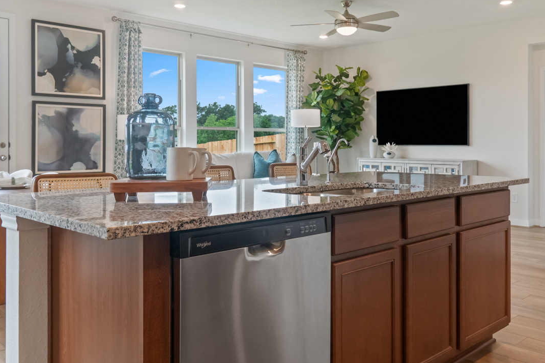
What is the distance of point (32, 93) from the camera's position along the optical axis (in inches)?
195

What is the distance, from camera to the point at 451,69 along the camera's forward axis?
6.41 meters

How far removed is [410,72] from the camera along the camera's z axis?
6.83 metres

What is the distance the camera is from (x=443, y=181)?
239 centimetres

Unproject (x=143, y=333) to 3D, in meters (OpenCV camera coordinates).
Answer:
(-0.31, 0.37, 1.16)

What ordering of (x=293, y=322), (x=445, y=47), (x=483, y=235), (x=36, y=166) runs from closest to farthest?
(x=293, y=322) → (x=483, y=235) → (x=36, y=166) → (x=445, y=47)

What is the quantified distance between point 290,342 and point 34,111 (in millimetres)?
4519

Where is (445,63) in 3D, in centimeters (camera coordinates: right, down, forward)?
(240, -163, 646)

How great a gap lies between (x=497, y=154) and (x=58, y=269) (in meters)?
5.83

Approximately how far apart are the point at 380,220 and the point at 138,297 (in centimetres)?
97

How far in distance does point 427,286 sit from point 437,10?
432 centimetres

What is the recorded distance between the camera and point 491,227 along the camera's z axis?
2.38m

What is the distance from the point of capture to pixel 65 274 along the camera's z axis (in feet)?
4.76

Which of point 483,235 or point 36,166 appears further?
point 36,166

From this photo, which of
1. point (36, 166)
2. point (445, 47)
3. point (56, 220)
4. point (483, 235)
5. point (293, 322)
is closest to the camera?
point (56, 220)

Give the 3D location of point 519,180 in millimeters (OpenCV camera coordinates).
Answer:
(1301, -7, 2455)

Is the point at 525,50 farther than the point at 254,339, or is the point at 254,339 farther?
the point at 525,50

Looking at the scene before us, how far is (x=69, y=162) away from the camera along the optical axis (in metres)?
5.20

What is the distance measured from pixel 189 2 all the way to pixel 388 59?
3.29 m

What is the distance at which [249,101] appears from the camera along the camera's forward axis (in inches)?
272

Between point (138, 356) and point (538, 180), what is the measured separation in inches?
237

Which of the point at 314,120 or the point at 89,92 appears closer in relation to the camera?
the point at 89,92

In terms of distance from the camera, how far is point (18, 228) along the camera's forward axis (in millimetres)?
1433
